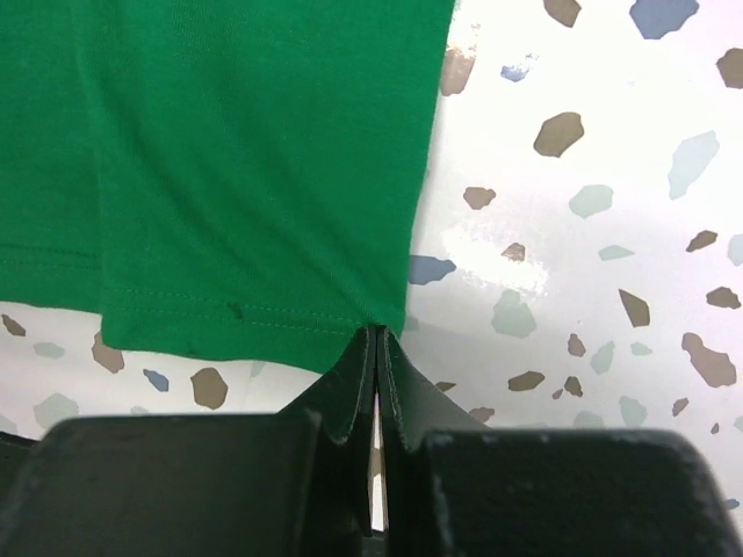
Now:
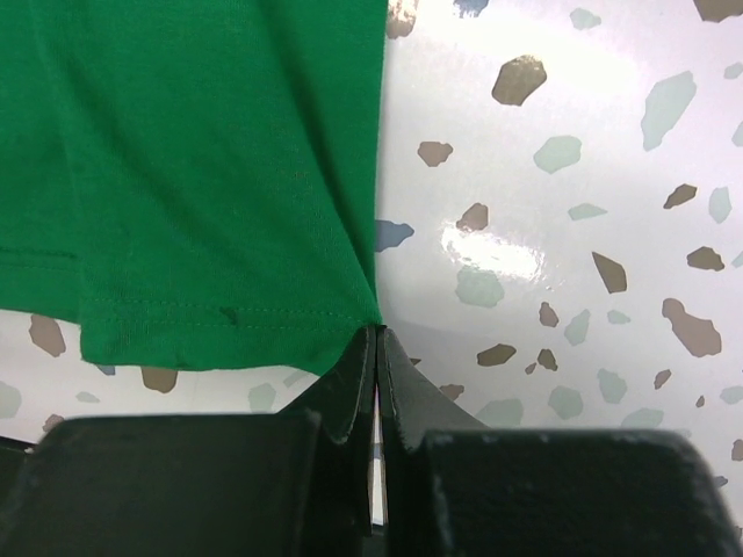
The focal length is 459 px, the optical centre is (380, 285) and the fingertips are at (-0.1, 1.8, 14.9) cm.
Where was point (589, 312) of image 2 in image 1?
[614, 344]
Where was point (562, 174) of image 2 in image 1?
[594, 219]
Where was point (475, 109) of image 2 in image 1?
[517, 160]
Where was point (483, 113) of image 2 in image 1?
[525, 163]
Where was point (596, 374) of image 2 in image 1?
[618, 400]
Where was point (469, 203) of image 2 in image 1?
[508, 243]
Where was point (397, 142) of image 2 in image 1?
[444, 187]
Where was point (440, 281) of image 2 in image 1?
[478, 313]
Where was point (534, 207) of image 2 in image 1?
[567, 247]
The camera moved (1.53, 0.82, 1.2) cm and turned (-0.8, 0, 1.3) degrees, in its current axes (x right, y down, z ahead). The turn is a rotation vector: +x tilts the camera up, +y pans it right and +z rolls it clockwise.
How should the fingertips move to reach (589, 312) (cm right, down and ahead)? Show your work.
In image 1: (614, 344)
Lens distortion: small
Without the rotation = (614, 344) rotated by (0.8, 0, -1.3) degrees = (615, 332)
Shift in x = 615 − 589 = 26 px
Pixels from centre = 615 − 380 = 235 px
Depth = (focal length × move right − pixels from centre × move ahead) / shift = (459 × 1.53 − 235 × 1.2) / 26 = (702.27 − 282) / 26 = 420.27 / 26 = 16.2 cm
Right of the camera = (x − centre x) × depth / focal length = (589 − 380) × 16.2 / 459 = 7.4 cm
Down from the camera = (y − centre y) × depth / focal length = (312 − 285) × 16.2 / 459 = 1.0 cm
Offset = (right, down, depth) − fingertips = (7.4, 1.0, 16.2) − (-0.1, 1.8, 14.9) = (7.5, -0.8, 1.3) cm
Between the fingers? no
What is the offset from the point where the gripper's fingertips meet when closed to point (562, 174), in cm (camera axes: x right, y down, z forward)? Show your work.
In image 1: (594, 219)
Lens distortion: small
Without the rotation = (594, 219) rotated by (0.8, 0, -1.3) degrees = (593, 208)
Shift in y = 208 − 174 = 34 px
Pixels from centre = 208 − 285 = -77 px
Depth = (focal length × move down − pixels from centre × move ahead) / shift = (459 × 0.82 − (-77) × 1.2) / 34 = (376.38 − (-92.4)) / 34 = 468.78 / 34 = 13.8 cm
Right of the camera = (x − centre x) × depth / focal length = (562 − 380) × 13.8 / 459 = 5.5 cm
Down from the camera = (y − centre y) × depth / focal length = (174 − 285) × 13.8 / 459 = -3.3 cm
Offset = (right, down, depth) − fingertips = (5.5, -3.3, 13.8) − (-0.1, 1.8, 14.9) = (5.6, -5.1, -1.1) cm
Between the fingers? no
